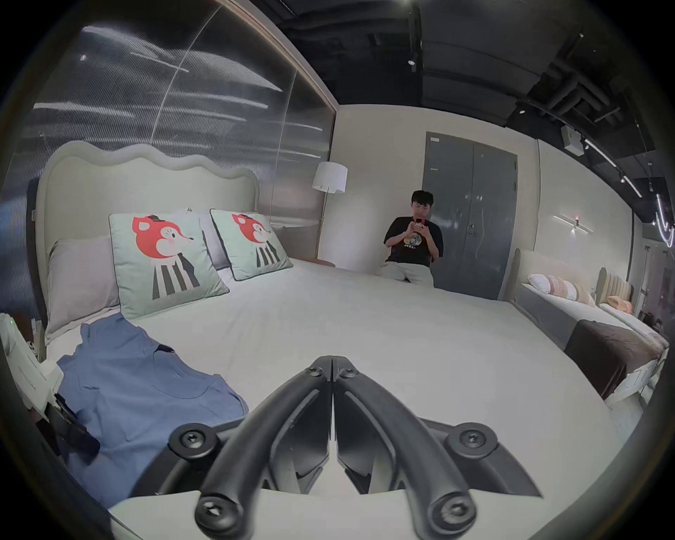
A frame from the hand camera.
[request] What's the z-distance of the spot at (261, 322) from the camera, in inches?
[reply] 21 inches
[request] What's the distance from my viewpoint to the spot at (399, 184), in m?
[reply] 2.50 meters
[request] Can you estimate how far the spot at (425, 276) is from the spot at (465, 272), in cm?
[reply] 157 centimeters
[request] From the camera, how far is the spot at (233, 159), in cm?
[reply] 119 centimeters
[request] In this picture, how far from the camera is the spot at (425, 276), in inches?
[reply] 54 inches
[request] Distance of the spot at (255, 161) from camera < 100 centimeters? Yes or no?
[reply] no
